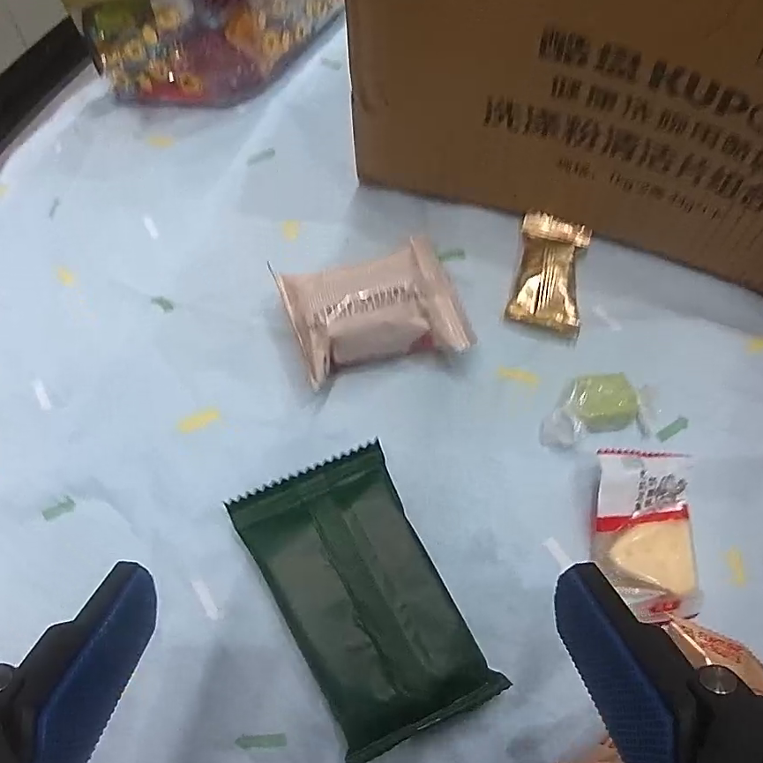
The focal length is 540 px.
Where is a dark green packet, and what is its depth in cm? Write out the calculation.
Location: (384, 638)
Edge pixels: (293, 634), (434, 568)
Size in pixels = √((434 - 293)² + (634 - 568)²) = 156 px
Actual size ≈ 4.8 cm
Distance = focal length × actual size / size in pixels = 540 × 4.8 / 156 = 16.6 cm
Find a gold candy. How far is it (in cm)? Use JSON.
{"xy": [545, 287], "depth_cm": 19.8}
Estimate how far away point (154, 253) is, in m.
0.23
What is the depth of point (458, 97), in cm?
17.1
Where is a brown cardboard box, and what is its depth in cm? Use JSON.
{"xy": [624, 53], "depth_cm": 12.9}
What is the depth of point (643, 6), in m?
0.11
